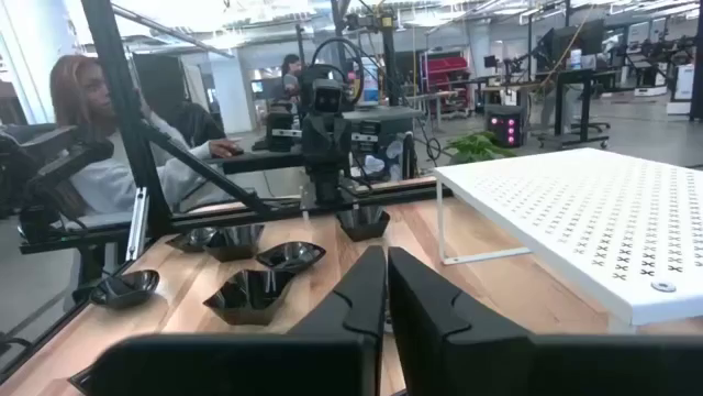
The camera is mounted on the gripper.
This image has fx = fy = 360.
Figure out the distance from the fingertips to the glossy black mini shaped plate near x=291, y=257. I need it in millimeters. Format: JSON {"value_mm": 433}
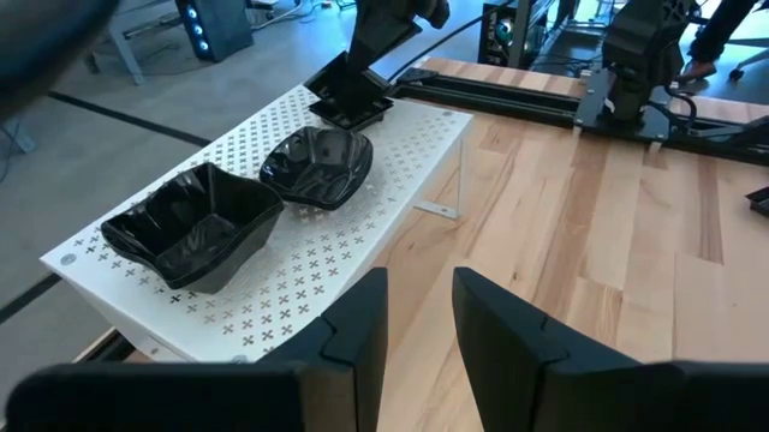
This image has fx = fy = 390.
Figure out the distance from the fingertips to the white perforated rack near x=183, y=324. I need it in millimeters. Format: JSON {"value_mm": 187}
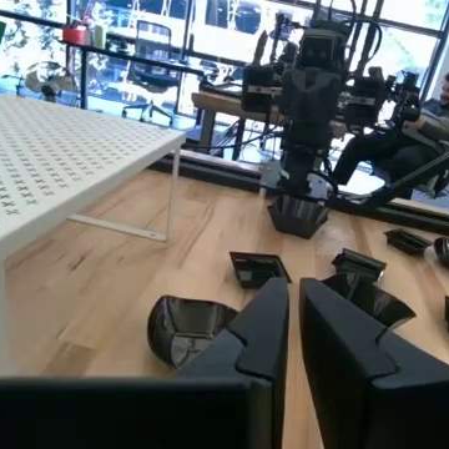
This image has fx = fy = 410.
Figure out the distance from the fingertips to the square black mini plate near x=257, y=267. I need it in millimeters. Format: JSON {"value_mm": 358}
